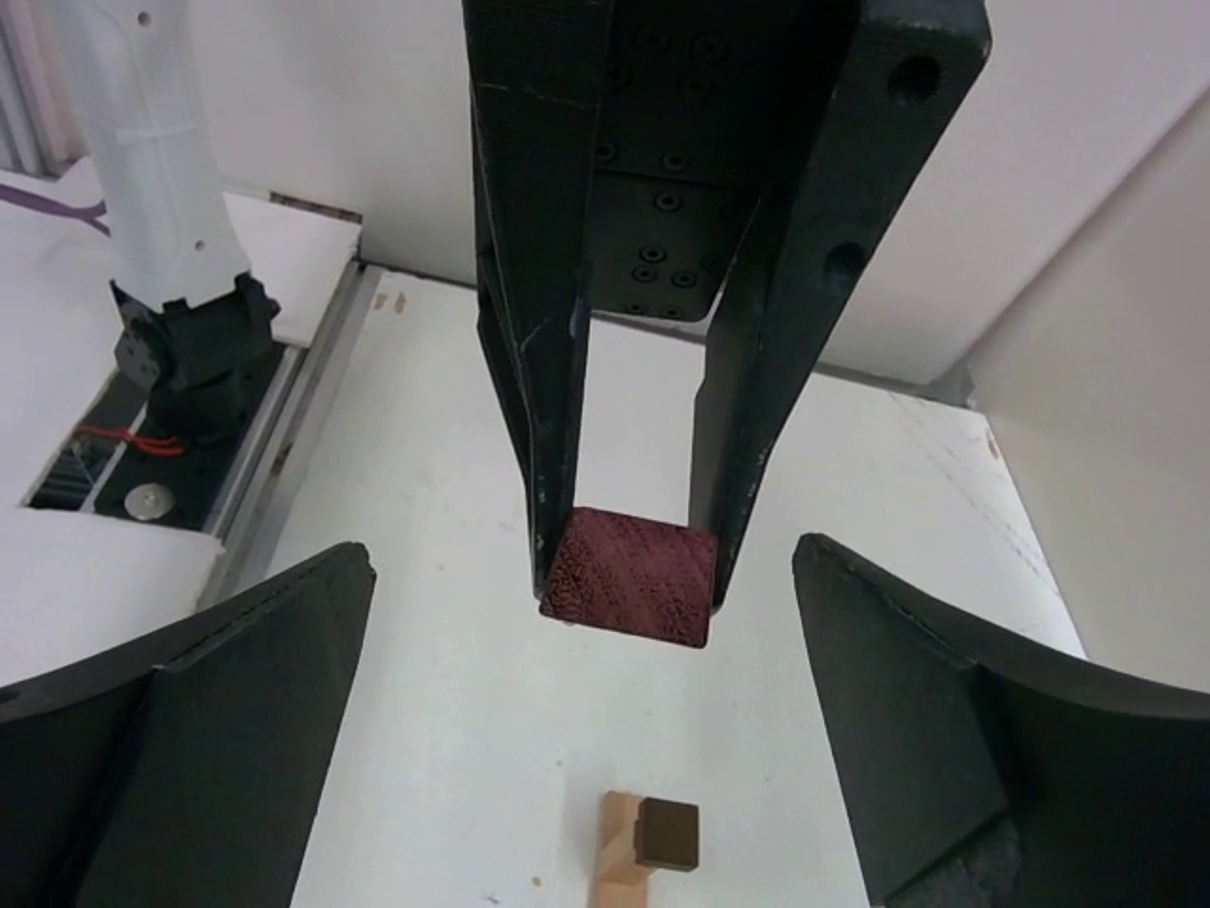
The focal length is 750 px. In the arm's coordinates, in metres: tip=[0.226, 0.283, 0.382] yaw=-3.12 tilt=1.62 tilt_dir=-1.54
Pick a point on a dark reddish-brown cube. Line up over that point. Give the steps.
Dark reddish-brown cube: at (628, 576)
Where the gripper would land: (582, 555)
Error right in the picture ≈ 0.007 m
Error up in the picture ≈ -0.008 m
Picture right, in the arm's axes = (cos(yaw), sin(yaw)) = (cos(-3.12), sin(-3.12)) = (-1.000, -0.022)
Picture up, in the arm's axes = (-sin(yaw), cos(yaw)) = (0.022, -1.000)
Move = error right × picture right + error up × picture up = 0.007 × (-1.000, -0.022) + (-0.008) × (0.022, -1.000) = (-0.007, 0.008) m
Goal = tip + move = (0.226, 0.283) + (-0.007, 0.008) = (0.219, 0.291) m
Length of the move = √((-0.007)² + 0.008²) = 0.011 m
Lined up before moving (within 0.02 m)? 0.011 < 0.02, so yes
